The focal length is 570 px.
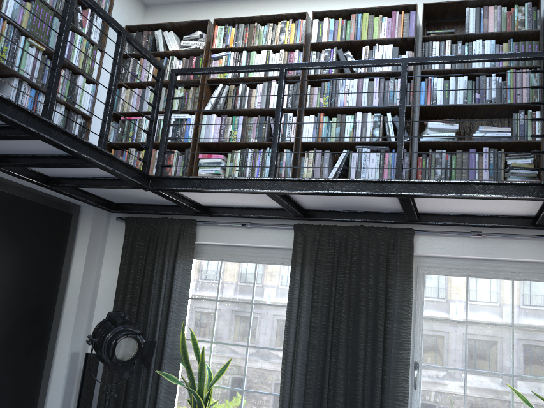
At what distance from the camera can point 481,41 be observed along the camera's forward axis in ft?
13.8

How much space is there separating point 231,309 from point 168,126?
1.64 m

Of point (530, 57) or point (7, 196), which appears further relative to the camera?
point (7, 196)

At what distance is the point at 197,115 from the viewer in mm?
4813

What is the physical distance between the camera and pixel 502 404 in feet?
13.0

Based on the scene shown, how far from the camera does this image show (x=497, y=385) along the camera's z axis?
4010 millimetres

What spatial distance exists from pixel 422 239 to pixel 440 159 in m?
0.63

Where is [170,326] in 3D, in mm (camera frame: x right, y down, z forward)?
(-815, 982, 4596)

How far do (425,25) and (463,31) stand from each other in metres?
0.32

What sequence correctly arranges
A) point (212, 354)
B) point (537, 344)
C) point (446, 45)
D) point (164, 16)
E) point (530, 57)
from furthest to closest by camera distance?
point (164, 16) > point (212, 354) > point (446, 45) > point (537, 344) > point (530, 57)

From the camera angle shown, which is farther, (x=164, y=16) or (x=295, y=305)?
(x=164, y=16)

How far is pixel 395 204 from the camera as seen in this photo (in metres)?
4.05

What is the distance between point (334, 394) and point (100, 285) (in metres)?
2.26

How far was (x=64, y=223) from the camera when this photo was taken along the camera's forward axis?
187 inches

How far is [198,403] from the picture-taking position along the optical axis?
4409 mm

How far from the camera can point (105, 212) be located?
509cm

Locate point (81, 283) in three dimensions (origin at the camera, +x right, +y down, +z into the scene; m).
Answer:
(-1.60, 0.67, 4.81)

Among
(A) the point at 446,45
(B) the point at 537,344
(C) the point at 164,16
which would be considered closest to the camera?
(B) the point at 537,344

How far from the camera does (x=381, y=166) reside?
4224mm

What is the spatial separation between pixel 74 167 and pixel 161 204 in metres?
1.35

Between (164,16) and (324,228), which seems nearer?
(324,228)

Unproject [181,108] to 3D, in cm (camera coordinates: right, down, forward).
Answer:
(-78, -83, 489)

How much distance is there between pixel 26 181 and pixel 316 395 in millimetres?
2631
